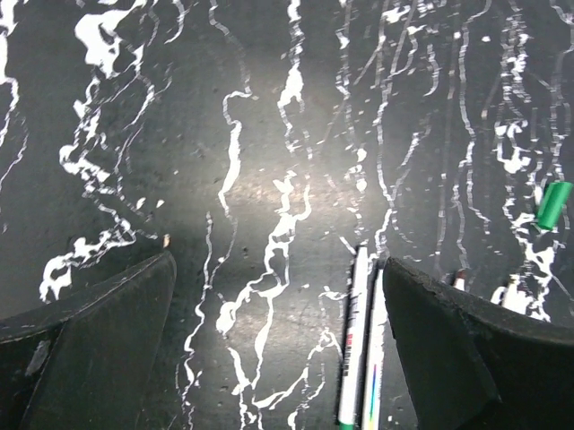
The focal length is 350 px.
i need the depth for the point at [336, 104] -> 9.8 in
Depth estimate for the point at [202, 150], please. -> 9.0 in
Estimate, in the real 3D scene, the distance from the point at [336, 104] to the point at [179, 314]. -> 7.0 in
